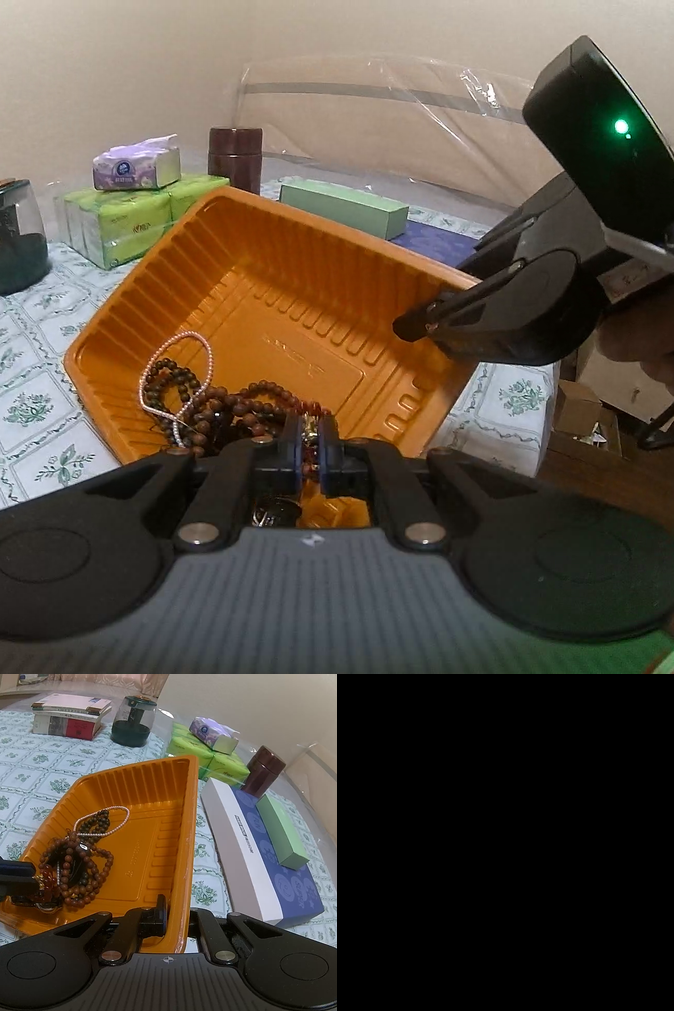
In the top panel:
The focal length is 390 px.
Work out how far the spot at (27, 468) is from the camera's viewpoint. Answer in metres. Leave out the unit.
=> 0.208
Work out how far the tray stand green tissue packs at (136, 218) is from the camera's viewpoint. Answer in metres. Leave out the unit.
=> 0.490
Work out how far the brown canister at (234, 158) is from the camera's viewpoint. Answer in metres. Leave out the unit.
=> 0.664
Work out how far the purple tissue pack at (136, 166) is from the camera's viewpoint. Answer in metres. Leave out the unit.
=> 0.514
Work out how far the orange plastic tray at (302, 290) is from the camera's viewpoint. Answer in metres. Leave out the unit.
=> 0.297
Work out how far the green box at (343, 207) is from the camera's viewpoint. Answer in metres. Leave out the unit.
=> 0.528
